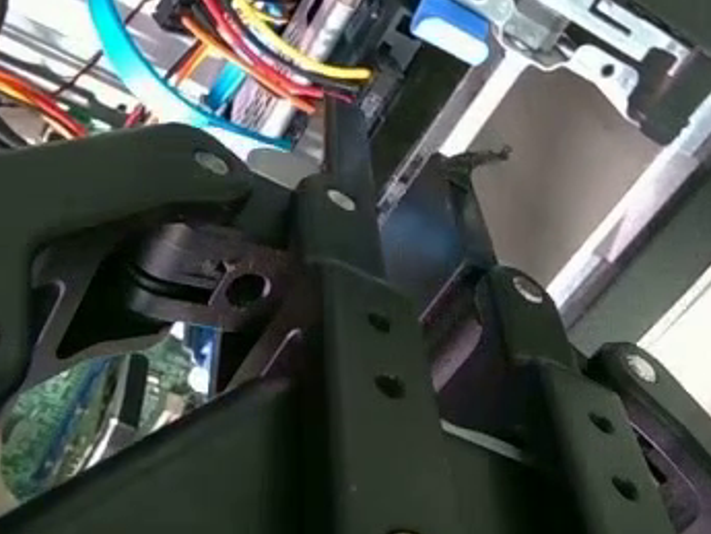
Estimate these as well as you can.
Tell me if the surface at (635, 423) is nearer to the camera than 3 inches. No
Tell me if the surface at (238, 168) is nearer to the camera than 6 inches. Yes
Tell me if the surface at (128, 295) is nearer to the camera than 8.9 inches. Yes
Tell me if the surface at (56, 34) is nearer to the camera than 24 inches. Yes
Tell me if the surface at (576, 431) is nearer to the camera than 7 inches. Yes
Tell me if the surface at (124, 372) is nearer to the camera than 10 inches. No
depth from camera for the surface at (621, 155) 8.4 inches
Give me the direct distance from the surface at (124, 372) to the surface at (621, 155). 9.4 inches
